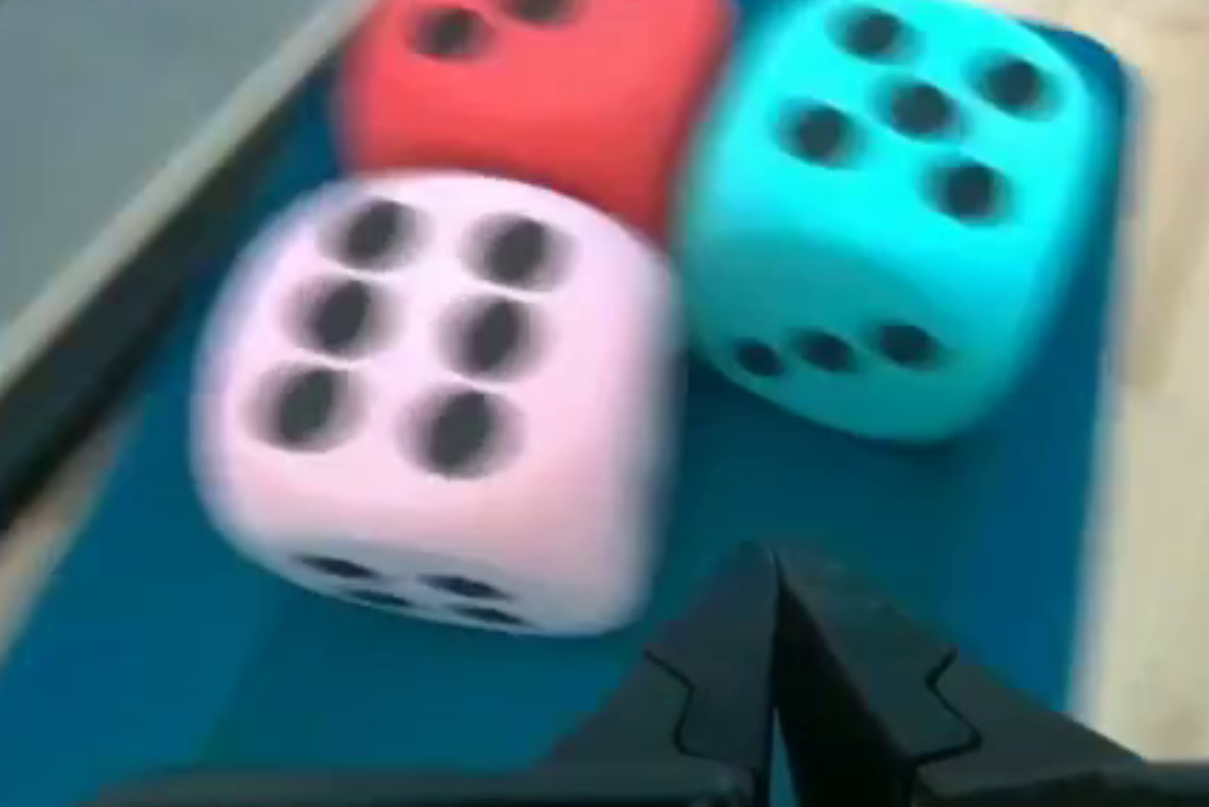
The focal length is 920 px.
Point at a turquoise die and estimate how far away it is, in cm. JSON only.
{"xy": [898, 162], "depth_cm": 18.7}
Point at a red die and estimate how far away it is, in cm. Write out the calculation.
Pixel: (547, 32)
Endpoints: (368, 16), (702, 93)
Size in the image = sqrt((702 - 368)^2 + (93 - 16)^2) = 343 px
Actual size ≈ 7.8 cm
Distance = focal length * actual size / size in the image = 920 * 7.8 / 343 = 20.9 cm
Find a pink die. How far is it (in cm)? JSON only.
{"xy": [434, 420], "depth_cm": 16.3}
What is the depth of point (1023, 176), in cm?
18.7
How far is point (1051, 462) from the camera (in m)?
0.21
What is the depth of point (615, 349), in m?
0.17
